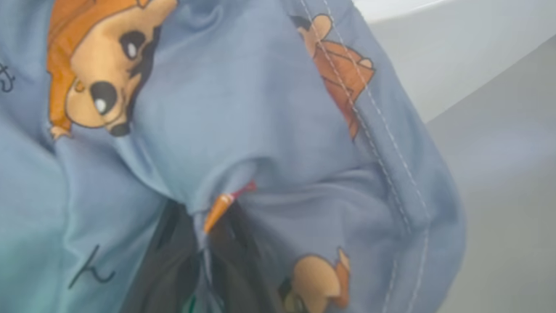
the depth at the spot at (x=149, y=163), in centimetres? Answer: 8.6 cm
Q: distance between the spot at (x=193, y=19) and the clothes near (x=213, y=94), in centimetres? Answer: 2.0 cm
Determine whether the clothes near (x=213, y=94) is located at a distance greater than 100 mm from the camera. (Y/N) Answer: N
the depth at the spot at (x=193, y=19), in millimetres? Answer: 85 mm
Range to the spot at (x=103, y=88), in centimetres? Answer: 7.9 cm
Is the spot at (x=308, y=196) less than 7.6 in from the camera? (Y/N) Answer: Y
